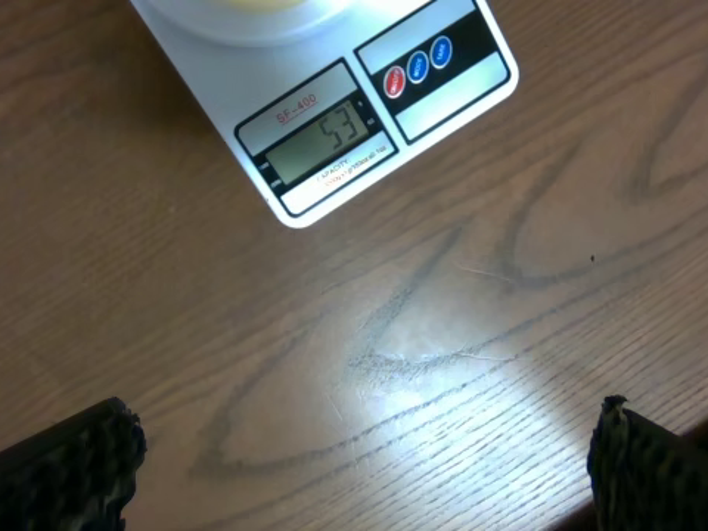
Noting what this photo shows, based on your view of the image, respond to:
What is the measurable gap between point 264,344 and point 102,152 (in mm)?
137

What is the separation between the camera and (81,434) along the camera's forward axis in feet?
0.26

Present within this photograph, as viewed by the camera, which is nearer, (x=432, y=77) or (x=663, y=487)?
(x=663, y=487)

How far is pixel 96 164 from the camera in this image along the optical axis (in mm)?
263

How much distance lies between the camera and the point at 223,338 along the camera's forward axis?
27.6 centimetres

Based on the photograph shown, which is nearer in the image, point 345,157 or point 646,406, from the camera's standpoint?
point 345,157

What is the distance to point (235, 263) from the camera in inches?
10.70

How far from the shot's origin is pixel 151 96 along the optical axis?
260mm

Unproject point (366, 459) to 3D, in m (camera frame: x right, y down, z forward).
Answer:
(0.008, 0.117, 0.287)

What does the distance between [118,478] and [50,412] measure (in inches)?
9.12

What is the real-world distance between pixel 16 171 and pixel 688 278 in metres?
0.39

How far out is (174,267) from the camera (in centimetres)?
27.1

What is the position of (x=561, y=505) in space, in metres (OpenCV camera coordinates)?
(0.131, 0.152, 0.296)

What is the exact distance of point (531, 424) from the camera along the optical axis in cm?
29.0

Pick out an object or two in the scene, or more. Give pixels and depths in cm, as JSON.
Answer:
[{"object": "white scale", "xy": [337, 176], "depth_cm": 25.2}, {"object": "grey display", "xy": [331, 140], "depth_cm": 25.0}]

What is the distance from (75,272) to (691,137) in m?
0.36

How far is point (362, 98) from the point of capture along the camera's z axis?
0.807 feet

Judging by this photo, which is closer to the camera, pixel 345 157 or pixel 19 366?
pixel 345 157
